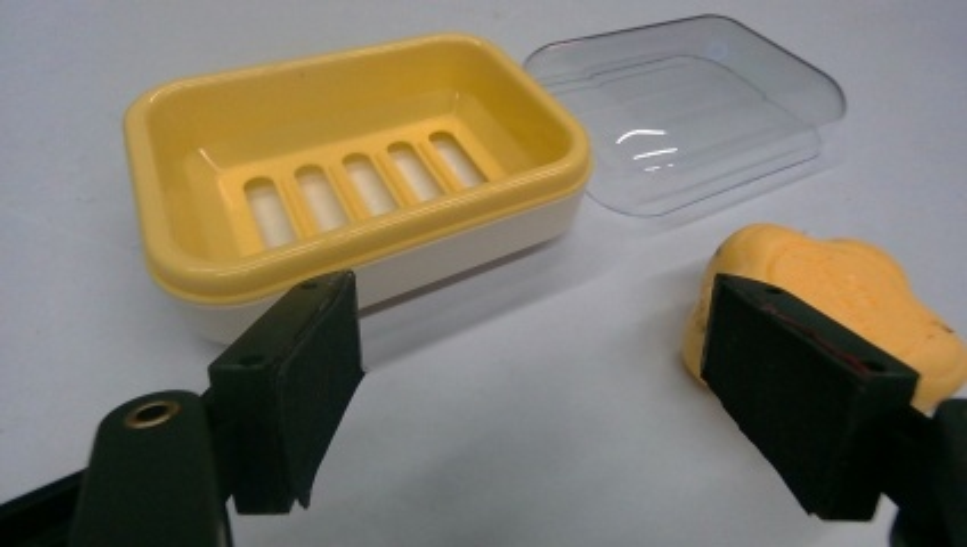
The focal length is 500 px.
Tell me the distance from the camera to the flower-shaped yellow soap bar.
13.0 cm
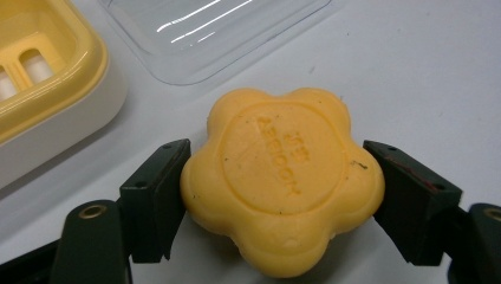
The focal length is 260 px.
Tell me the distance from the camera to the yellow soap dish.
9.0 cm
